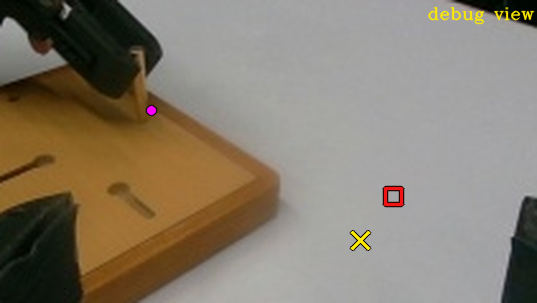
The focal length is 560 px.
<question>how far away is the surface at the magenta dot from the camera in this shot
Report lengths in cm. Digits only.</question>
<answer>30.0</answer>
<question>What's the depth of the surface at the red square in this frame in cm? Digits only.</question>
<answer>28.1</answer>
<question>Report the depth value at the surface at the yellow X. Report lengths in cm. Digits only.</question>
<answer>25.4</answer>
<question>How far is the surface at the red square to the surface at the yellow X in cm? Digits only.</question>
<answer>3.8</answer>
